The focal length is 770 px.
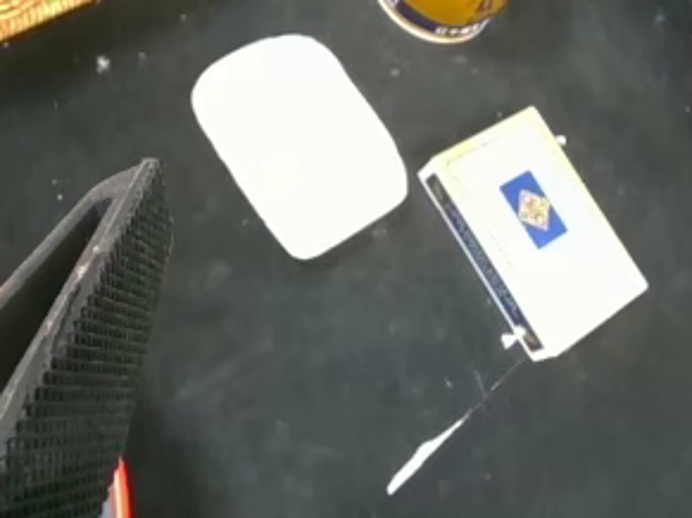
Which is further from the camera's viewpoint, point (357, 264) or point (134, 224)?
point (357, 264)

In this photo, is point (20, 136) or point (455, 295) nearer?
point (20, 136)

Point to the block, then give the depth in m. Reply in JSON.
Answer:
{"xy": [300, 143], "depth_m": 0.300}

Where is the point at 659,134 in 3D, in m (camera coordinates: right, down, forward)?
(0.161, -0.064, 0.380)

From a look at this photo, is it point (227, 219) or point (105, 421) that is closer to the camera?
point (105, 421)

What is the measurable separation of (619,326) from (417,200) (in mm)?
109

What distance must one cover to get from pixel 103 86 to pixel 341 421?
15.7 cm

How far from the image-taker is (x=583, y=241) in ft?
1.07

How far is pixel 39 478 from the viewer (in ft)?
0.27

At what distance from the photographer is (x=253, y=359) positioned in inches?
11.32

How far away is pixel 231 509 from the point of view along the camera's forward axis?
0.27m

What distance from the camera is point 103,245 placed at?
0.322 feet

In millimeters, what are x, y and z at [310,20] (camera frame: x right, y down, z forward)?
(-15, -106, 336)

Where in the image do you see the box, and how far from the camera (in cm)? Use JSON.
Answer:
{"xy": [533, 234], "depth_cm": 32.0}

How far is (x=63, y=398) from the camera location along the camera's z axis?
0.09 m

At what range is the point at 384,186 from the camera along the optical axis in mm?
308

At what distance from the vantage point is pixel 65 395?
0.285ft

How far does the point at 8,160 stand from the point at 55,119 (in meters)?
0.02
